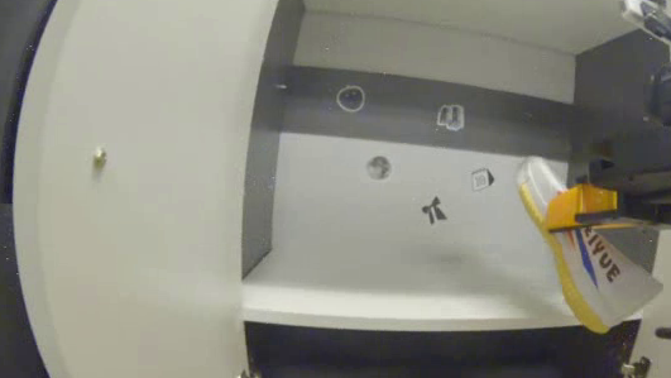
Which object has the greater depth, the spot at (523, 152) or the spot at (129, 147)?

the spot at (523, 152)

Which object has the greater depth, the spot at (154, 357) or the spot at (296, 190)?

the spot at (296, 190)

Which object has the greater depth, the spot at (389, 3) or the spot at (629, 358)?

the spot at (389, 3)

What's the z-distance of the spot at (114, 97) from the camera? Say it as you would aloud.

fifteen centimetres

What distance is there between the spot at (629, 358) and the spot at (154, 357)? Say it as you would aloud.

fifty-four centimetres

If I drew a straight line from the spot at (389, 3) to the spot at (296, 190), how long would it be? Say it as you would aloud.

thirty-five centimetres

